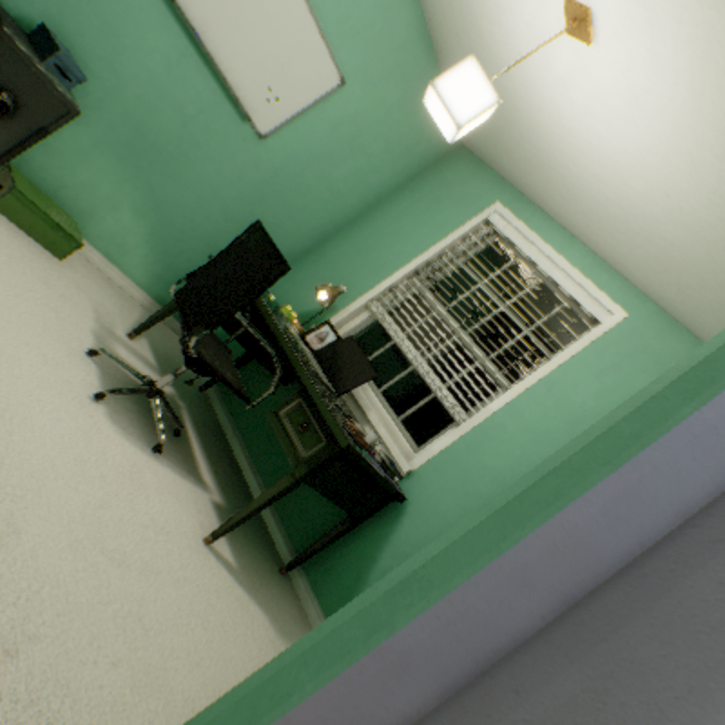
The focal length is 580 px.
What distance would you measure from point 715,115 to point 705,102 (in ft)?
0.18

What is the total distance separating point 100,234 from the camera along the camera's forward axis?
3.72 metres

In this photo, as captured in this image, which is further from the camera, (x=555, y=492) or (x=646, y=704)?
(x=555, y=492)

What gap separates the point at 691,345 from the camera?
287cm

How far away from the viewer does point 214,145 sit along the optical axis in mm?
3649

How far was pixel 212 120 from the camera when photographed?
355 cm

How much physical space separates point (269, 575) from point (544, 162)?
2711mm

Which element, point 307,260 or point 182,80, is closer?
point 182,80

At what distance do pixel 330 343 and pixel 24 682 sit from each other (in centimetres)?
242

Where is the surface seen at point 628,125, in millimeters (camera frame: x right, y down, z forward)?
(1141, -1003, 2406)

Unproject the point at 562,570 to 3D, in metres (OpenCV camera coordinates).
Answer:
(0.27, 0.28, 0.72)

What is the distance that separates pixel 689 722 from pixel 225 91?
366 cm

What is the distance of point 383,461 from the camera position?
9.66ft

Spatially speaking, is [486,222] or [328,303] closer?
[328,303]

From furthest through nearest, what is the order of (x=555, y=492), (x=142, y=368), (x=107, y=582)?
(x=142, y=368) > (x=107, y=582) > (x=555, y=492)

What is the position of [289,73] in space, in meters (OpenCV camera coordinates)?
(-0.39, -1.64, 3.54)

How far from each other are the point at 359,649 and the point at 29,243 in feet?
10.0

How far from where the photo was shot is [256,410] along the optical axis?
3819 mm

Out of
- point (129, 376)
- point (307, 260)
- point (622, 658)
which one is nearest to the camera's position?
point (622, 658)

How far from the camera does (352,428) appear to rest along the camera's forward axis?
281 cm

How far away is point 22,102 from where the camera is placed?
277 centimetres

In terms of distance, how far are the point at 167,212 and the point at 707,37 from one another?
3.02 m

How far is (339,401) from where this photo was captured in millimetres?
3223
